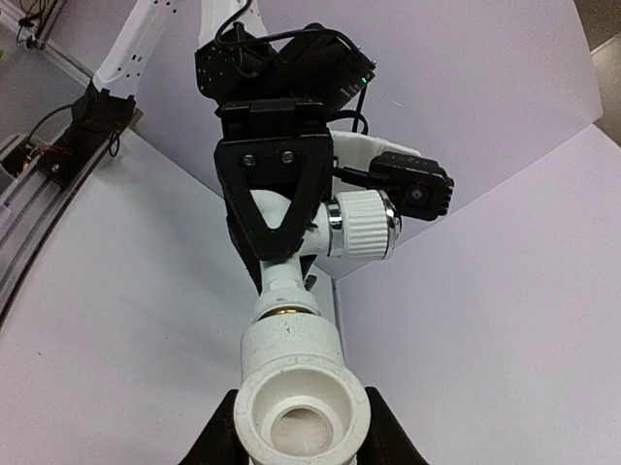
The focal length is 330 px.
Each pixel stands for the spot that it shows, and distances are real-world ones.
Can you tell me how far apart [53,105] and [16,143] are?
0.135m

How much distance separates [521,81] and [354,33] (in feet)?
1.355

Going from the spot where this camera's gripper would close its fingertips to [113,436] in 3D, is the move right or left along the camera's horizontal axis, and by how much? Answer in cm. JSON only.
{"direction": "left", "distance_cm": 24.7}

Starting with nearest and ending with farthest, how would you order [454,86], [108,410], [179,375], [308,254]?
[308,254] < [108,410] < [179,375] < [454,86]

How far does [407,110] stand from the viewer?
0.676 meters

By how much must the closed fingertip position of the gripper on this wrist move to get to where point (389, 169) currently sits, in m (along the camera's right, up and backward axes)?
(0.050, 0.090, -0.103)

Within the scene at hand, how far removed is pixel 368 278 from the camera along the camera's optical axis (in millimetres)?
981

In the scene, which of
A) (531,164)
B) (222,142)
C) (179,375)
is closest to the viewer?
(222,142)

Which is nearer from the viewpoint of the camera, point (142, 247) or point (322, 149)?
point (322, 149)

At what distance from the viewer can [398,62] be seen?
23.64 inches

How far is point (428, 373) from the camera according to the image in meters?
0.683

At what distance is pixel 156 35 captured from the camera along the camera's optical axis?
390 mm

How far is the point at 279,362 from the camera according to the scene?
0.278 ft

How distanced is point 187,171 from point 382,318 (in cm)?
62.4

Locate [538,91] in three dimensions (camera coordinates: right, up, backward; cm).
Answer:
(56.6, 34.2, -62.0)

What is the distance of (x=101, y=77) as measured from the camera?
39.4 cm

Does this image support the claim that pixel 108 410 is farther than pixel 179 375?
No

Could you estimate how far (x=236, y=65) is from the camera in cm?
26.0

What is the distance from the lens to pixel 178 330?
19.94 inches

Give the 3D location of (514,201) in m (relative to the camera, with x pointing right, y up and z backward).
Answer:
(0.554, 0.084, -0.755)

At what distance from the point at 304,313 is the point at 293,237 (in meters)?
0.044

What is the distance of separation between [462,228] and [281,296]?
0.839 meters

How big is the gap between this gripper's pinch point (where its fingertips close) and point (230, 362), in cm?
51.3

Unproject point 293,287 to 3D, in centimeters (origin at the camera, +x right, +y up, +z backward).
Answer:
(-0.4, -2.1, -13.1)

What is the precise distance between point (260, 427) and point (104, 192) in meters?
0.574

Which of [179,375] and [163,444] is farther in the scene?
[179,375]

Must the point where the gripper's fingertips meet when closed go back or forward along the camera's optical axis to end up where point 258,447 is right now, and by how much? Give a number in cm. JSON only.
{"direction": "back", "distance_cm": 2.4}
